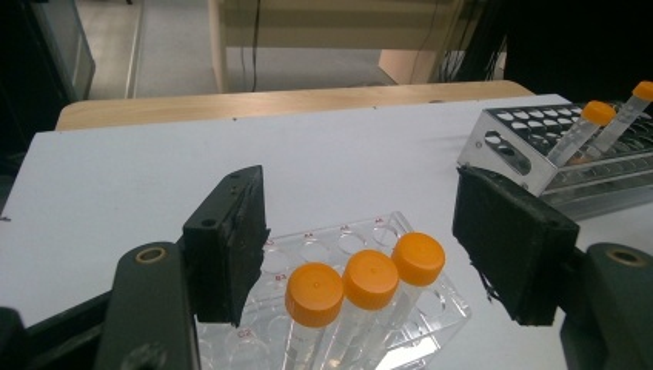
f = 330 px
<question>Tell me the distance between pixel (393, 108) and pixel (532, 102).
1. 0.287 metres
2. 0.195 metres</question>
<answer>1</answer>
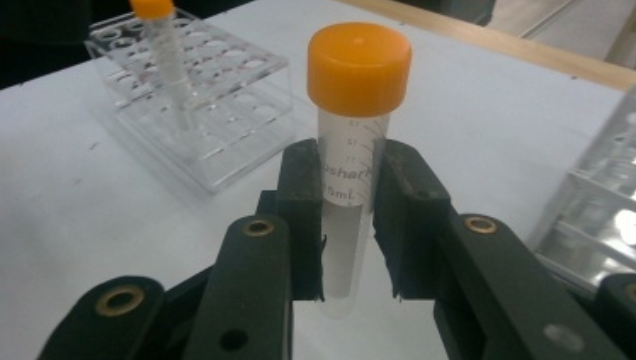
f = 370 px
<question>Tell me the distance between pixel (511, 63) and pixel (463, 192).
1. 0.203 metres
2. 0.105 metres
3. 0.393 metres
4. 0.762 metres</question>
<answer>1</answer>
